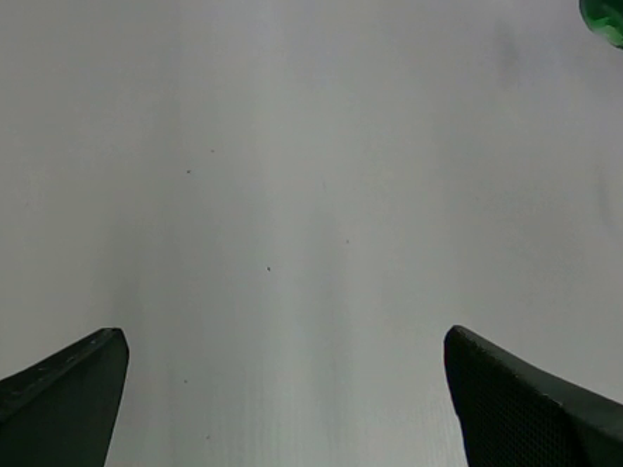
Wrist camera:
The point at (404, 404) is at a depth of 37 cm.
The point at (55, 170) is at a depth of 38 cm.
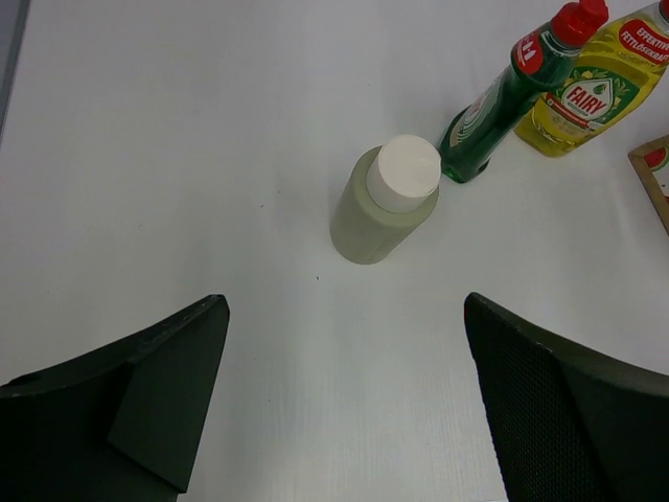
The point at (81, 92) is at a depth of 41 cm.
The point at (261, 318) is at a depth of 38 cm.
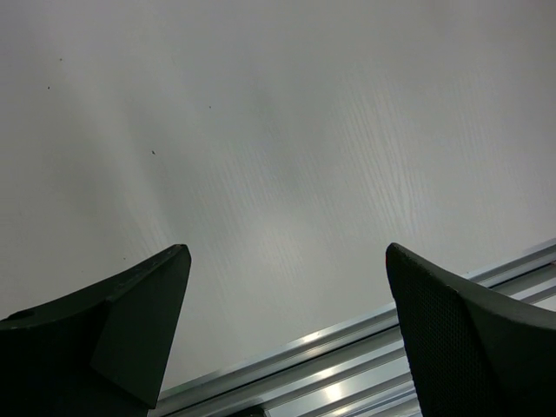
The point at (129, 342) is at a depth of 10 cm.
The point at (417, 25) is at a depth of 28 cm.
